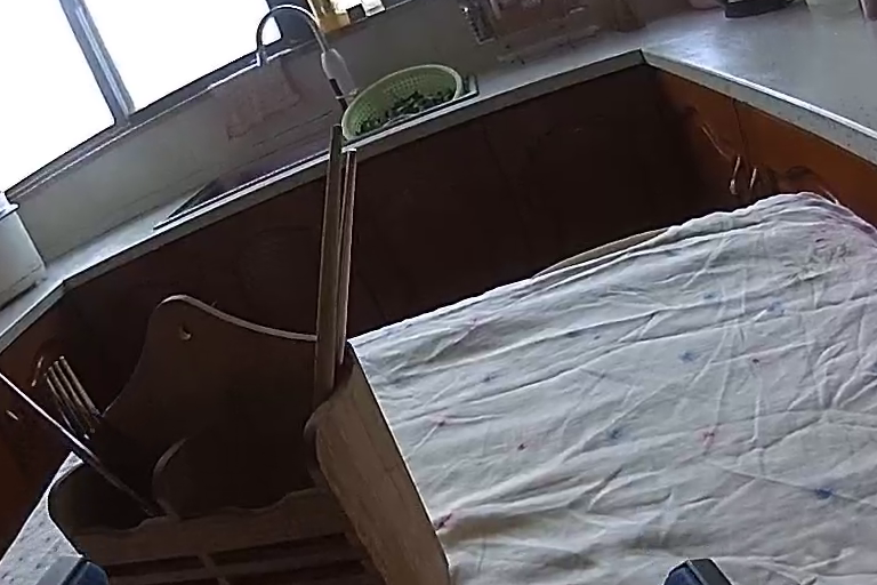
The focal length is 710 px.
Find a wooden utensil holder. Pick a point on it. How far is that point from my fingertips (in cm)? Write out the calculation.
Where the fingertips would meet: pixel (386, 556), depth ≈ 12.9 cm
Wooden utensil holder: pixel (311, 566), depth ≈ 27.6 cm
Forward = object depth − fingertip depth = 27.6 − 12.9 = 14.7 cm
Right of the fingertips ≈ -2.9 cm
Down from the fingertips ≈ 4.6 cm
Straight-line distance = √(forward² + right² + down²) = √(14.7² + (-2.9)² + 4.6²) = 15.7 cm
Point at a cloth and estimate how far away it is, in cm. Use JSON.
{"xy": [749, 390], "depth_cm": 36.8}
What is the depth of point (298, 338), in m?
0.298
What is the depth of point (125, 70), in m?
2.091
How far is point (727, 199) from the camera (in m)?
1.020
